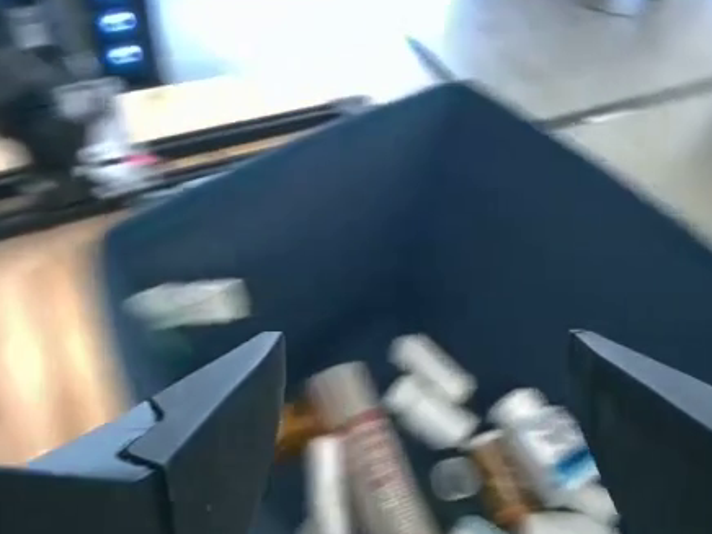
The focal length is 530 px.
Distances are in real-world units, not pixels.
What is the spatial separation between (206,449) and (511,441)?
16.24 inches

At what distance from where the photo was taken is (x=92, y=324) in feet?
1.65

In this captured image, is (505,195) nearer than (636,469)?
No

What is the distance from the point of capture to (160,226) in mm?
290

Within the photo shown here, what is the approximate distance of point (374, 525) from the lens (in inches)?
15.51

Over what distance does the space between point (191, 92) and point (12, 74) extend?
10.78 inches

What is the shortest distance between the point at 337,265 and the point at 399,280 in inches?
3.85

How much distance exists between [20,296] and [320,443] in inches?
12.50

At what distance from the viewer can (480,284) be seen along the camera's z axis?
45.0 centimetres

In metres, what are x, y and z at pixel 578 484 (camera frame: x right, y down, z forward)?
(0.173, 0.169, 0.397)

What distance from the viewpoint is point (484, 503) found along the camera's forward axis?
42.4cm

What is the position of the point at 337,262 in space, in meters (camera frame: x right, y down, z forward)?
(-0.014, -0.004, 0.416)

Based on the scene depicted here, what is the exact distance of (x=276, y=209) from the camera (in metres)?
0.34

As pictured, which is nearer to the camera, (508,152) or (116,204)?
(508,152)

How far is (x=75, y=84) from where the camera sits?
484 mm

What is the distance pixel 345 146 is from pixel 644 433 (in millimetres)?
290

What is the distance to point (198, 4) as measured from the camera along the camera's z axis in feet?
7.06

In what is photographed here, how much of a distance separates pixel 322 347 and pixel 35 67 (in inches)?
12.95

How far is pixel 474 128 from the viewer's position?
38.9cm

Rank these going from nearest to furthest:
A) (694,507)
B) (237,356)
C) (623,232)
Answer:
(694,507) → (237,356) → (623,232)

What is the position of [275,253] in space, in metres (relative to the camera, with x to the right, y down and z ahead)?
(-0.054, -0.009, 0.364)

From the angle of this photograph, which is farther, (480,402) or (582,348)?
(480,402)

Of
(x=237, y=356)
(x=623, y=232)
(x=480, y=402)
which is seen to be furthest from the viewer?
(x=480, y=402)
